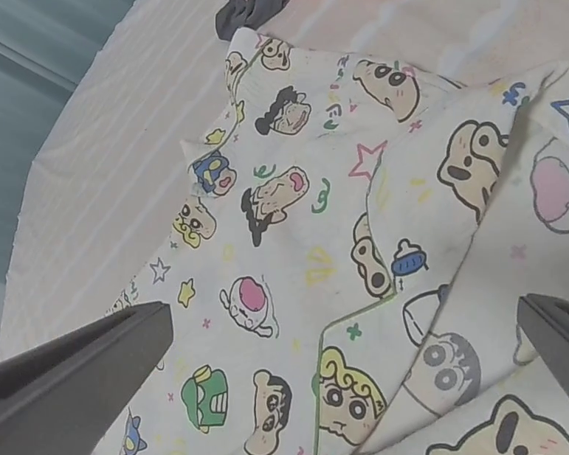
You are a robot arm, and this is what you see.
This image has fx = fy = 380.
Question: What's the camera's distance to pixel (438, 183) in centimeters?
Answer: Pixel (438, 183) sits about 17.1 centimeters away.

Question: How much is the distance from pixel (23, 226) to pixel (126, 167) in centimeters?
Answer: approx 84.2 centimeters

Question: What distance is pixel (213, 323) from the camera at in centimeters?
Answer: Pixel (213, 323) sits about 28.9 centimeters away.

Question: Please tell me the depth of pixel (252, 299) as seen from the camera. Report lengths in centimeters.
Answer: I'd say 26.5 centimeters.

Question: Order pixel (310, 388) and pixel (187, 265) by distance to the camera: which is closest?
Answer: Pixel (310, 388) sits closer.

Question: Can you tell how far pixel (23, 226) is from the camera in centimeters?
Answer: I'd say 110.6 centimeters.

